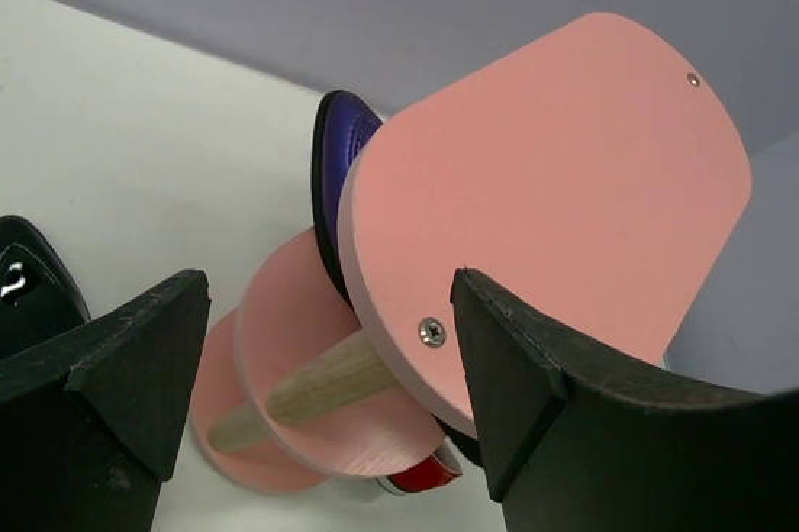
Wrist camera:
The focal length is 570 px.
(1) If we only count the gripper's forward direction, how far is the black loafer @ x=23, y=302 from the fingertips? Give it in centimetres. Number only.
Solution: 15
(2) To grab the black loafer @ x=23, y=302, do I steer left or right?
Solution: left
